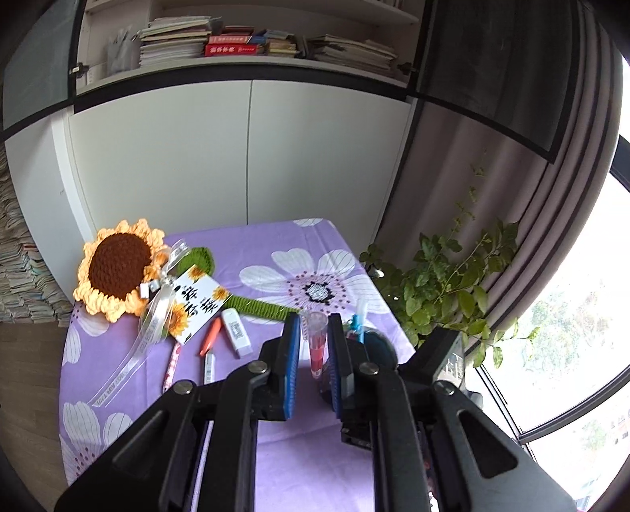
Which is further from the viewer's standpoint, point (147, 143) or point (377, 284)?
point (377, 284)

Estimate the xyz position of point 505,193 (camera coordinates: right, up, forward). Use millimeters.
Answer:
(531, 178, 515)

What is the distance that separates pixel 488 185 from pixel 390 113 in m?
0.371

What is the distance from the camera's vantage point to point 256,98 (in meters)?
0.507

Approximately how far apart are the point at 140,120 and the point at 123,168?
14.1cm

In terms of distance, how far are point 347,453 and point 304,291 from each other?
0.263 metres

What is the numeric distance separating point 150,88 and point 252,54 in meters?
0.265

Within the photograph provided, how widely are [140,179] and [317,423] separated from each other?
2.234 feet

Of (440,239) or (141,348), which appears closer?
(141,348)

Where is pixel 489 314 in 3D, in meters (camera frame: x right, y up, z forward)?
(0.537, -0.179, 0.601)

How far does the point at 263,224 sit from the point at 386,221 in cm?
64.2

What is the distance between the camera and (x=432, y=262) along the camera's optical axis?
0.549 m

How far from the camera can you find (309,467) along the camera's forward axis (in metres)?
0.203

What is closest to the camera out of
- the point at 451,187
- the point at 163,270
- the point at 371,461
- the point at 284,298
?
the point at 371,461

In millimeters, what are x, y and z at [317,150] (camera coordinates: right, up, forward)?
(7, 310, 673)

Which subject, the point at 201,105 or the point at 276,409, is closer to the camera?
the point at 276,409

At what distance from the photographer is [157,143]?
0.478 meters

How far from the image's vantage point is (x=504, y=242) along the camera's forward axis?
20.87 inches

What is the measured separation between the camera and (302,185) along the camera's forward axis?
0.738 meters

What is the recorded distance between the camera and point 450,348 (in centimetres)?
17.6

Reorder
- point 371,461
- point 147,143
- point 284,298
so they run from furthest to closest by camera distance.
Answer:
point 147,143, point 284,298, point 371,461

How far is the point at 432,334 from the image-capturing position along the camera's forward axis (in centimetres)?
20.0

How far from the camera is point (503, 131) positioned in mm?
413
